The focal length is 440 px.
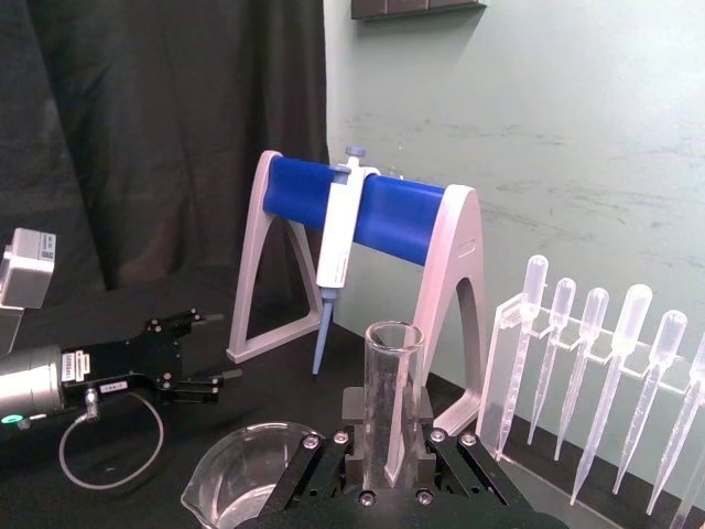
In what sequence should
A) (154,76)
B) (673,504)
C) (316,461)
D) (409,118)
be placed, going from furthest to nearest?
1. (409,118)
2. (154,76)
3. (673,504)
4. (316,461)

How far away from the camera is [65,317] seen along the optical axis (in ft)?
2.27

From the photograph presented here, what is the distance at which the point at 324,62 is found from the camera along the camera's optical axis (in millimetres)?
887

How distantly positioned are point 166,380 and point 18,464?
0.19m

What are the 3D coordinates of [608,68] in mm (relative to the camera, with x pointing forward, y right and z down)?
(589, 352, -269)

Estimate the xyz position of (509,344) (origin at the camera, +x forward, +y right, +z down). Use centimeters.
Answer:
(35.4, 12.9, 6.5)

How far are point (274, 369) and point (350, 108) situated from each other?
58.3 centimetres

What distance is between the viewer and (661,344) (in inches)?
11.13

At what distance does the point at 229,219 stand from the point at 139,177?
0.622 ft

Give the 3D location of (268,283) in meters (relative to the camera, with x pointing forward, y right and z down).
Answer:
(0.994, -0.191, 0.043)

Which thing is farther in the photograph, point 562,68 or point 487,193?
point 487,193

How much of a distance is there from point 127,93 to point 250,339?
1.504ft

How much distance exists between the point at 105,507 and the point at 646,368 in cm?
45.4

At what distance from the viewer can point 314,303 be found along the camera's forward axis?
2.201ft

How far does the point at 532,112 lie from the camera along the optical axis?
26.48 inches

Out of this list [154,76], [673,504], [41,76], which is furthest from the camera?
[154,76]

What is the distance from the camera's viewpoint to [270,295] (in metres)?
0.77

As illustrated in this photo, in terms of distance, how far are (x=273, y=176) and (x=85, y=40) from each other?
0.41 metres

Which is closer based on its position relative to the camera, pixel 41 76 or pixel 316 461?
pixel 316 461

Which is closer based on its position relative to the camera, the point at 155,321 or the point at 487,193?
the point at 155,321

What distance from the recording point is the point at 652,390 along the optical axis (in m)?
0.29

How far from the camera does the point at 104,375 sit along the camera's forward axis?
0.38m

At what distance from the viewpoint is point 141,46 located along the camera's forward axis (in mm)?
699
